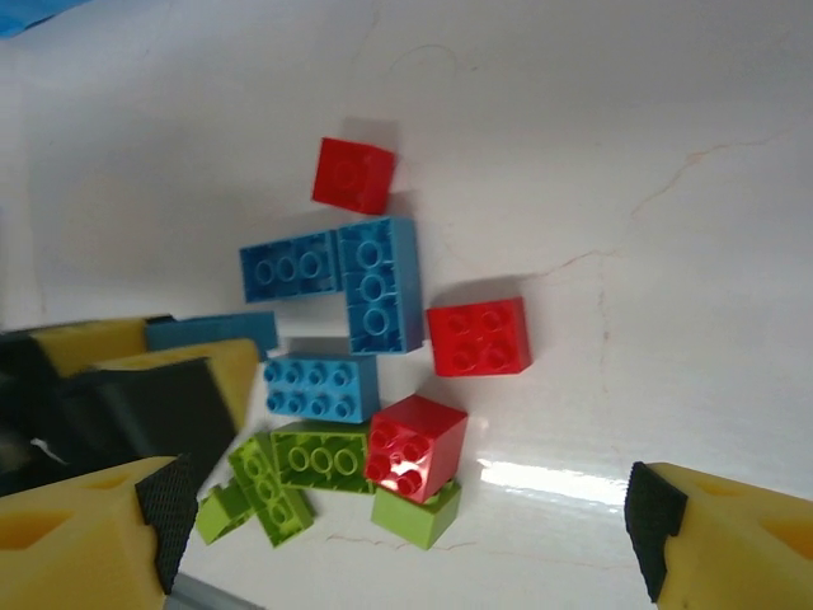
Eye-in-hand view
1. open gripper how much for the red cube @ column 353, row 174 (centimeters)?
3.7 centimeters
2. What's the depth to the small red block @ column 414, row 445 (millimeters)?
210 millimeters
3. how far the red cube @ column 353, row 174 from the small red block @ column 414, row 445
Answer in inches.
5.0 inches
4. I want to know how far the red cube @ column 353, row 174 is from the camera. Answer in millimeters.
238 millimeters
